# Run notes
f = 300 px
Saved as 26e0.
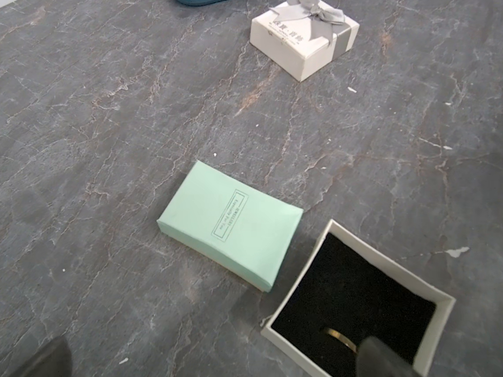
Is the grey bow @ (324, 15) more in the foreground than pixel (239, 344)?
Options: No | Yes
No
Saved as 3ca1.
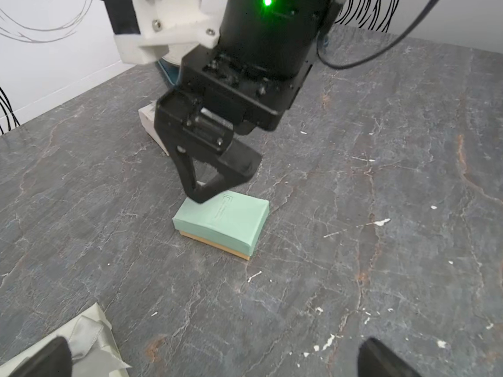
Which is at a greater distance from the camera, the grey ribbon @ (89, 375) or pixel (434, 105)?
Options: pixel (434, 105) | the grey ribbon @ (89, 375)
pixel (434, 105)
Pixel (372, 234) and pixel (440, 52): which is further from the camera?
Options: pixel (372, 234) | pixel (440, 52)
pixel (440, 52)
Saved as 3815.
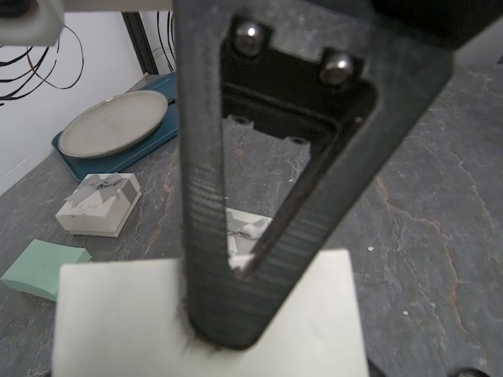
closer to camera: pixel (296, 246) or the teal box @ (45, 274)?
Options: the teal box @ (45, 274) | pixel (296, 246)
pixel (296, 246)
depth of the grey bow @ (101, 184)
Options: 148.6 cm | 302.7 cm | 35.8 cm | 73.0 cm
35.8 cm
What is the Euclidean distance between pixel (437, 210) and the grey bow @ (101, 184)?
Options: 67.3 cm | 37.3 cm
37.3 cm
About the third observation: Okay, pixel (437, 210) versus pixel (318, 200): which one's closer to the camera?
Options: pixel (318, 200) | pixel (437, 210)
pixel (318, 200)
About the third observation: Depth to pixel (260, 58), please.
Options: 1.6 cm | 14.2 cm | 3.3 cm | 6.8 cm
6.8 cm
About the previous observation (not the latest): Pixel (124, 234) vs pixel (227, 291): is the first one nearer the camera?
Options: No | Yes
No
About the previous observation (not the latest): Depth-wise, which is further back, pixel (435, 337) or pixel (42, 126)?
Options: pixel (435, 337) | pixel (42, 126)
pixel (42, 126)
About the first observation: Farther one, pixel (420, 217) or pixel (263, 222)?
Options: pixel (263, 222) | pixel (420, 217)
pixel (420, 217)
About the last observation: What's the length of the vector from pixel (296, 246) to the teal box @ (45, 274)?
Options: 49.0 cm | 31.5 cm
31.5 cm
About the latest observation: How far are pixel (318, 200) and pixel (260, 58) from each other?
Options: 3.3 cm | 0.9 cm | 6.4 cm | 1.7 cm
3.3 cm
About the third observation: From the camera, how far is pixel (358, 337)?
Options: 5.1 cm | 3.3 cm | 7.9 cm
7.9 cm
